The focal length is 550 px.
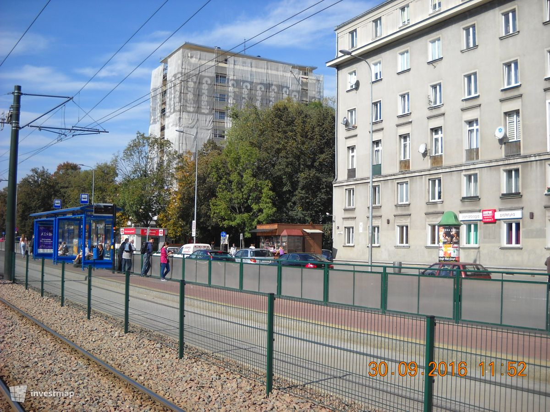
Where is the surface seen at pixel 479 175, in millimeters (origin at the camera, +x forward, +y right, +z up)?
(32594, 12206, 1845)

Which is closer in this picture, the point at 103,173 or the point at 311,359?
the point at 311,359

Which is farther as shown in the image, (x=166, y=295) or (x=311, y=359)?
(x=166, y=295)

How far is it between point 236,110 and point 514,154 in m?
47.8

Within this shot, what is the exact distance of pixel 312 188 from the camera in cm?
5738

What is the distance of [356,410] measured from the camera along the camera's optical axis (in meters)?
6.28

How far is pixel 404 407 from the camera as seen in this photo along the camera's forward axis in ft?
18.9

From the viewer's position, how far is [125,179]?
59.6 metres

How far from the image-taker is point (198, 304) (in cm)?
901

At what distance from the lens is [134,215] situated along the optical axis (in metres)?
58.4

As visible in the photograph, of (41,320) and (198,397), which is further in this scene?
(41,320)

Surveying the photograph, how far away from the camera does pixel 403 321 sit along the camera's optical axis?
5.57 meters

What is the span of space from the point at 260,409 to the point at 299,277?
11.1 meters

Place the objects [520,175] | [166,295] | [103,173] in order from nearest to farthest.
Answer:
[166,295], [520,175], [103,173]

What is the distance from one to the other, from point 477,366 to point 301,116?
55.1 metres

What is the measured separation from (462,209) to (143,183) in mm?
35470

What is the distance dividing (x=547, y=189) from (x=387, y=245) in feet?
39.8

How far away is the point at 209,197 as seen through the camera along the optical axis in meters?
61.8

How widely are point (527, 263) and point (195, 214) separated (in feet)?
104

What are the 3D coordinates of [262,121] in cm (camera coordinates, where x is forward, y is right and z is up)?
(6462, -144, 1000)

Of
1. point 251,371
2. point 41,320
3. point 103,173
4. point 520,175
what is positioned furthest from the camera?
point 103,173

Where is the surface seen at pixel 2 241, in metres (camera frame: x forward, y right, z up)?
(64.56, -32.19, -4.14)

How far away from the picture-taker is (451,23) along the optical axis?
3456cm
